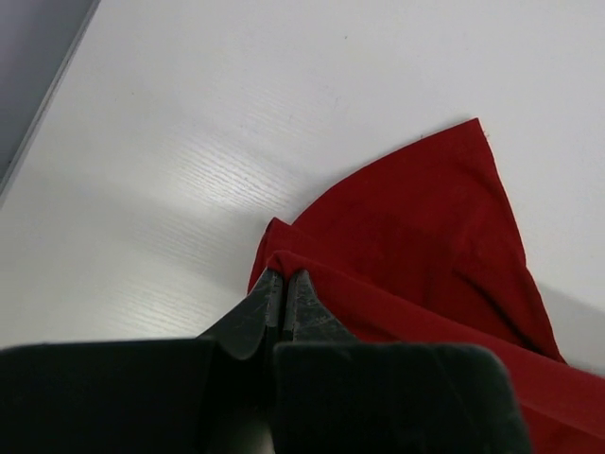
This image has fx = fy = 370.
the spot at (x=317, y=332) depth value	8.2 cm
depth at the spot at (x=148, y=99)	29.0 cm
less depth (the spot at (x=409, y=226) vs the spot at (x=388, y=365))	the spot at (x=388, y=365)
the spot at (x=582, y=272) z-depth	35.2 cm
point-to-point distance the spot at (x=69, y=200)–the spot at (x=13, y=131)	6.7 cm
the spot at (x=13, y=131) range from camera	28.1 cm
